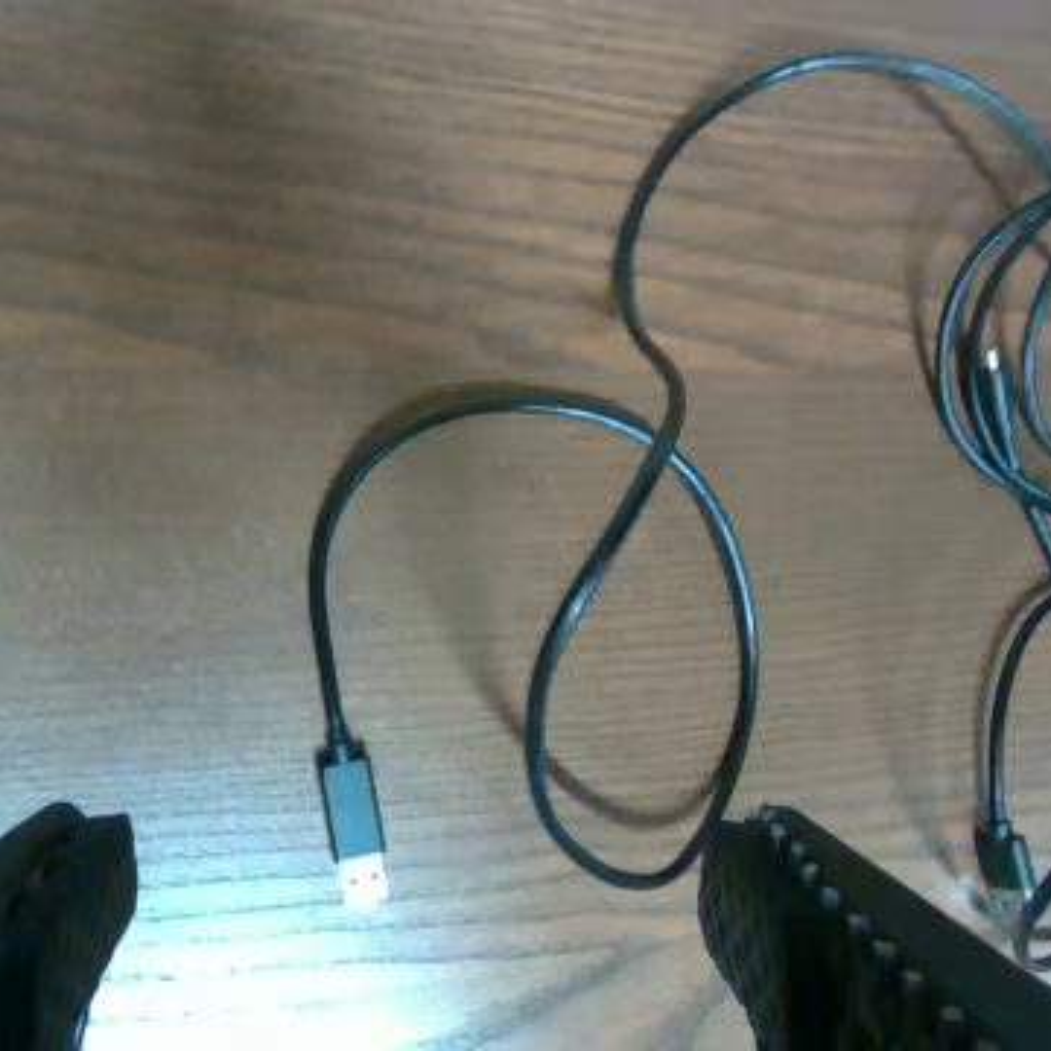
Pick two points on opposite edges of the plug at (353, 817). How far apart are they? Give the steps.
True size ~ 4.6 cm
Opposite edges: (341, 746), (368, 904)
Size in pixels = sqrt((368 - 341)**2 + (904 - 746)**2) = 160 px
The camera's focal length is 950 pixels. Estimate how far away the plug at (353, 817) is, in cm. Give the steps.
Distance = focal length * true size / size in pixels = 950 * 4.6 / 160 = 27.3 cm
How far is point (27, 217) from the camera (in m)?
0.25
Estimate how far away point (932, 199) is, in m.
0.35
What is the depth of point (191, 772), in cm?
25.6
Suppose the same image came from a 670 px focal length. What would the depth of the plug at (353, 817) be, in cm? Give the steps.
Distance = focal length * true size / size in pixels = 670 * 4.6 / 160 = 19.3 cm
